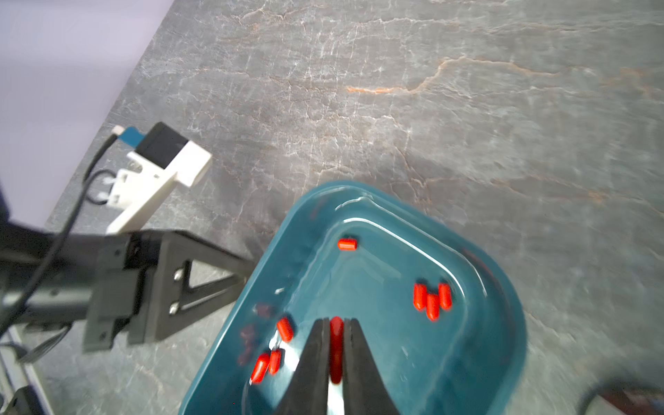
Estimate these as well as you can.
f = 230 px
Between the desk at <468, 143> and the point at <181, 95>, which is further from where the shot was taken?
The point at <181, 95>
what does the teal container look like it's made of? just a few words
smooth plastic
please estimate depth for the storage box at <507, 316>
Measure in centimetres. Round it.
13 centimeters
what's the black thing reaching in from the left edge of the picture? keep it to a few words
another robot gripper
Is the point at <593, 18> or the screw protection sleeves at <336, 334> the nearer one?
The screw protection sleeves at <336, 334>
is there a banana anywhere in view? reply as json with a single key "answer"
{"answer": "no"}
Can you estimate how far the point at <569, 264> is from the desk at <468, 143> (centimetres)? Round it.
11 centimeters
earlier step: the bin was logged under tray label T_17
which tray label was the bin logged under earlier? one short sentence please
the bin was logged under tray label T_17.
